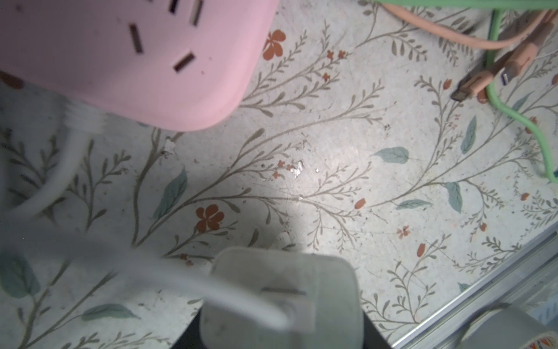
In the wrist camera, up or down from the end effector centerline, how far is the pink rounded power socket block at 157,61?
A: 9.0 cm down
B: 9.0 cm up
B

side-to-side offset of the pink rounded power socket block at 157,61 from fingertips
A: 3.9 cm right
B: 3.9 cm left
B

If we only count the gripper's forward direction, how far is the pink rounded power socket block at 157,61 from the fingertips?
1.2 cm

